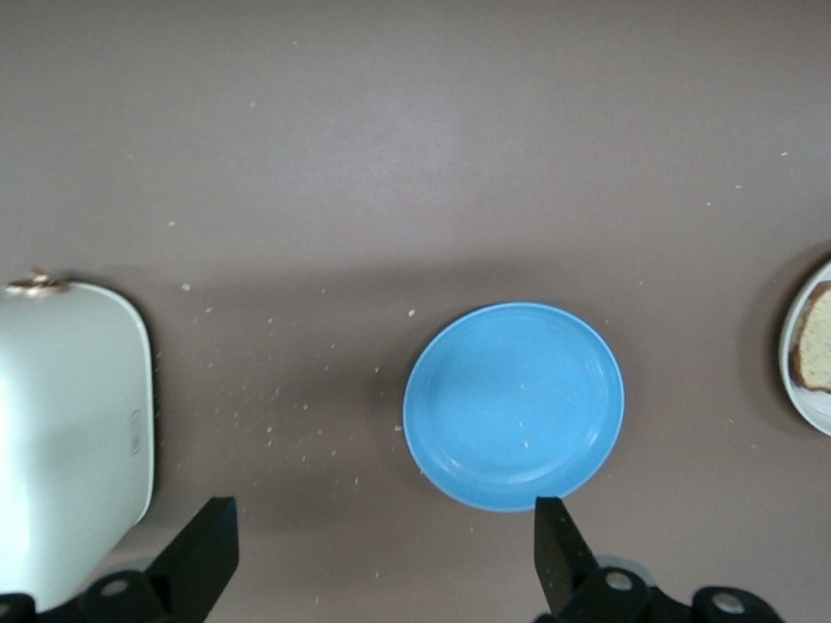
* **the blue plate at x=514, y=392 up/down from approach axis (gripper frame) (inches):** down: 1.3
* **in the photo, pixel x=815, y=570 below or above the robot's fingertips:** below
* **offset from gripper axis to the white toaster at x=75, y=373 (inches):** left: 8.8, up: 0.3
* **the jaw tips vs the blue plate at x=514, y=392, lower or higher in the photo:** lower
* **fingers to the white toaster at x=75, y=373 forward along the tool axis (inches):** 6.9
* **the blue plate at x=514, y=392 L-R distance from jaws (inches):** right: 3.8
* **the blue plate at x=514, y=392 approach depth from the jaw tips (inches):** 11.7
